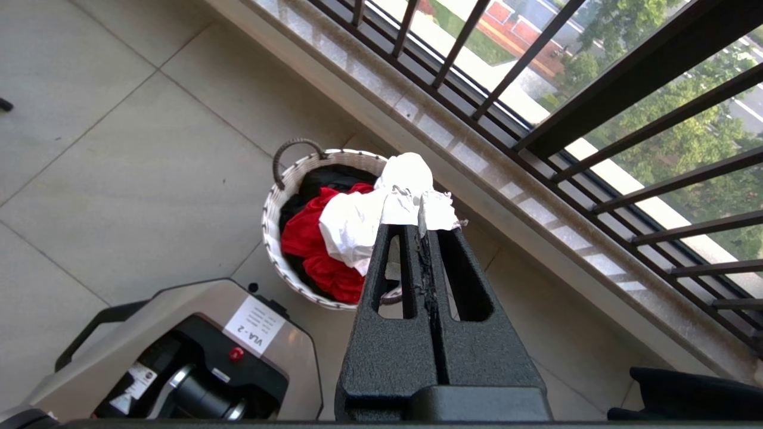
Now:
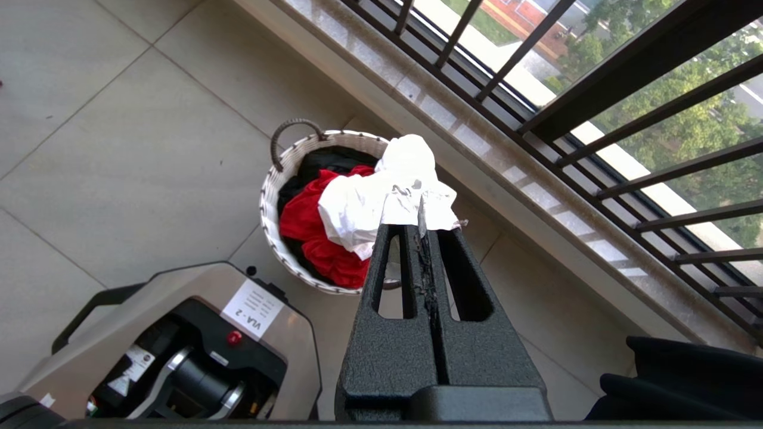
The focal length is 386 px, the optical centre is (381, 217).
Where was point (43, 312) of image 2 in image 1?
[47, 330]
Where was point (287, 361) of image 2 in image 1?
[288, 377]
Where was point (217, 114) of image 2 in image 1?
[220, 134]
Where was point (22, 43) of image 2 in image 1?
[35, 69]
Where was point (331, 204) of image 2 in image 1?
[332, 220]
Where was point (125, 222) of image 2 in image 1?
[129, 240]
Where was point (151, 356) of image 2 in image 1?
[153, 373]
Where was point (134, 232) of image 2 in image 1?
[138, 250]
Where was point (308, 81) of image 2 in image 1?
[309, 102]
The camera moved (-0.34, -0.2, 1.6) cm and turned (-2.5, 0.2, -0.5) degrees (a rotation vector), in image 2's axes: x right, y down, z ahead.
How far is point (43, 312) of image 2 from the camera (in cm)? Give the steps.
Match in image 1: (47, 330)
Lens distortion: small
Without the rotation = (47, 330) rotated by (2.5, -0.2, 0.5) degrees = (48, 309)
Shift in x = 48 - 43 = 5 px, too small to triangulate
Estimated depth: about 86.2 cm
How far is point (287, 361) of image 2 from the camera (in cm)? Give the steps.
Match in image 1: (288, 377)
Lens distortion: small
Without the rotation = (288, 377) rotated by (2.5, -0.2, 0.5) degrees = (287, 357)
Shift in y = 357 - 361 = -4 px, too small to triangulate
Estimated depth: about 76.2 cm
